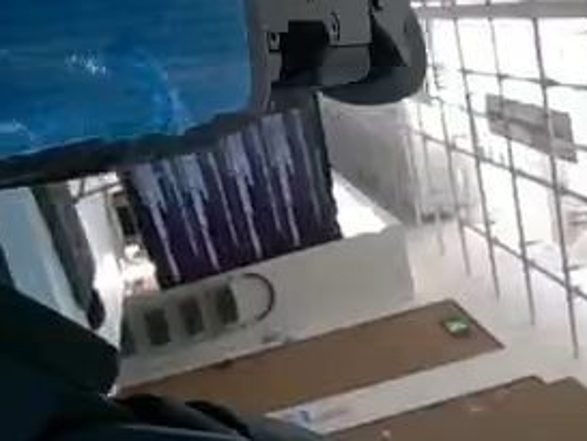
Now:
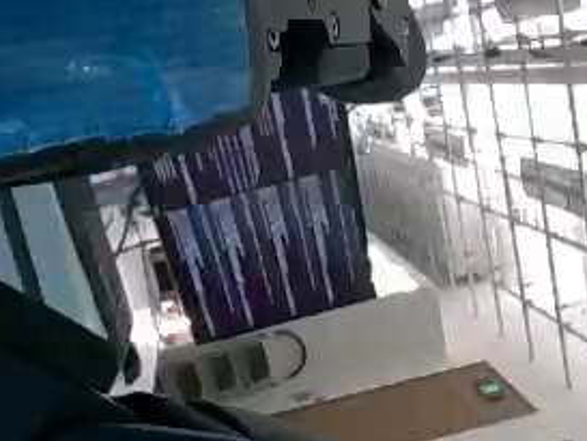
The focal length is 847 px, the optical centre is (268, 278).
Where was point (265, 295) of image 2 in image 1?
[230, 238]
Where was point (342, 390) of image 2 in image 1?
[311, 331]
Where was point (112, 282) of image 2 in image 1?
[75, 232]
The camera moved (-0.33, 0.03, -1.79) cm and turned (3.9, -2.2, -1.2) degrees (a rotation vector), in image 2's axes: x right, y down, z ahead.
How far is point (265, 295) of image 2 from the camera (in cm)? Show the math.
Same point in image 1: (230, 238)
Lens distortion: small
Corrected for the turn = (230, 238) rotated by (-3.9, 2.2, 1.2) degrees = (263, 295)
Disparity in x = 263 - 265 = -2 px, too small to triangulate
Depth ~ 147.1 cm
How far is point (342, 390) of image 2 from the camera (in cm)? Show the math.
Same point in image 1: (311, 331)
Lens distortion: small
Corrected for the turn = (311, 331) rotated by (-3.9, 2.2, 1.2) degrees = (342, 391)
Disparity in y = 391 - 390 = 1 px, too small to triangulate
Depth ~ 484.1 cm
